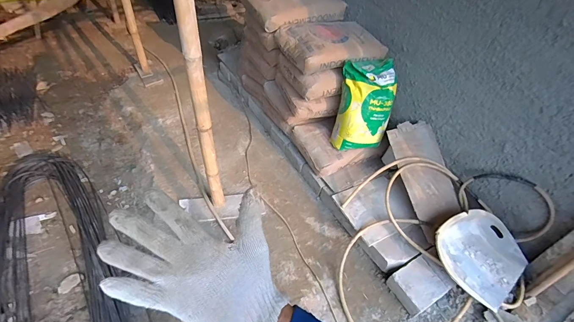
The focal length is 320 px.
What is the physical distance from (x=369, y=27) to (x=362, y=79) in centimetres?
61.6

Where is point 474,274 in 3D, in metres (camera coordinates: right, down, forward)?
(0.889, 0.537, 1.497)

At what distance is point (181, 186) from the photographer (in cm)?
187.5

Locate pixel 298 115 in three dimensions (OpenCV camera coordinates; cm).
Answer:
(6.8, -26.5, 184.0)

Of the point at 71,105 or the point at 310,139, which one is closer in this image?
the point at 310,139

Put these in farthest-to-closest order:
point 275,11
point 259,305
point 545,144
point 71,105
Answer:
point 71,105
point 275,11
point 545,144
point 259,305

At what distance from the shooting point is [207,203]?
5.740ft

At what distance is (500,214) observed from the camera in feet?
5.280

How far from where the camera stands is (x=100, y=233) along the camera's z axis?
163.9 cm

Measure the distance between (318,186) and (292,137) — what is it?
14.11 inches

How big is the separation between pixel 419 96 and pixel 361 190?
0.669 m

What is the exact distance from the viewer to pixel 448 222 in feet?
4.942

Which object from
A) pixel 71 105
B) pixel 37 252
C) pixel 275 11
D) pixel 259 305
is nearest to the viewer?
pixel 259 305

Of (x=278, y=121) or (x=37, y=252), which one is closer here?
(x=37, y=252)

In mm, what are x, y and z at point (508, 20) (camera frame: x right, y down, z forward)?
(1033, -654, 1470)

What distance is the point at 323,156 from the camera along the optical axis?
1836 millimetres

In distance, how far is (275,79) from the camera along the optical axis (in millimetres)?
2039

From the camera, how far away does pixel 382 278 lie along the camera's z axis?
157.2 centimetres

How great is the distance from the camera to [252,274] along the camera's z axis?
13.94 inches

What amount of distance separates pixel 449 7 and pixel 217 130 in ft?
5.339

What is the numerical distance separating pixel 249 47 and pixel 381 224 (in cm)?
151.4

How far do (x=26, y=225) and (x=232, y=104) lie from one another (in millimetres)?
1489

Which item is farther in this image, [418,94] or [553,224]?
[418,94]
